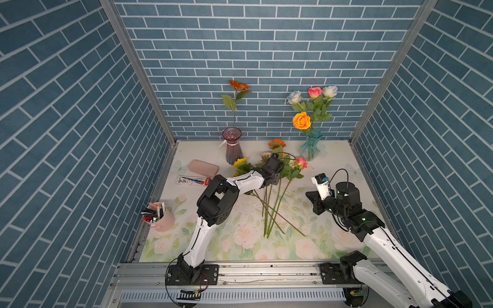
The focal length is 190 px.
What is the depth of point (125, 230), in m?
0.822
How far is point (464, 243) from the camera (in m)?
0.605
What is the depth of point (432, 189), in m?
0.712
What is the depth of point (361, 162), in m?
1.192
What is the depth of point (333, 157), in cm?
116.3
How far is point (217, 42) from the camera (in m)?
0.822
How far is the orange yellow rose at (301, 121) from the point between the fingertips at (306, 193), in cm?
31.4
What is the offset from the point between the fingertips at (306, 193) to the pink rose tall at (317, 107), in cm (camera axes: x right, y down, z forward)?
10.4, -40.8, 17.5
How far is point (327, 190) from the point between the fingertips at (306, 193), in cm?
12.0
